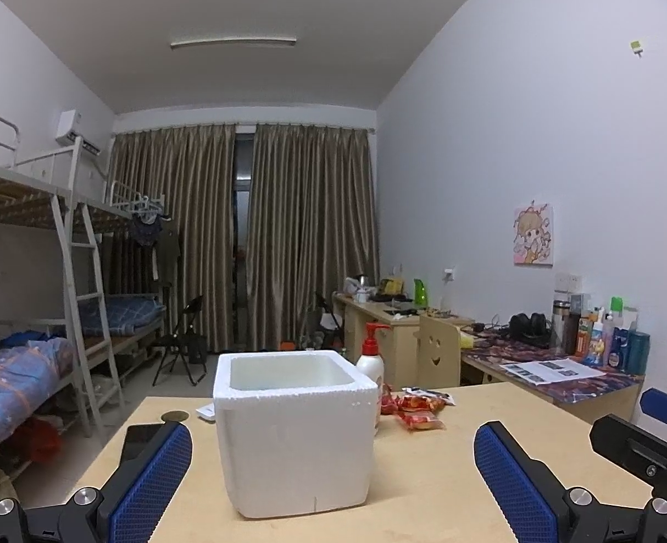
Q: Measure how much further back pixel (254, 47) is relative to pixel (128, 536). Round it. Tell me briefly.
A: Around 2.7 metres, I think.
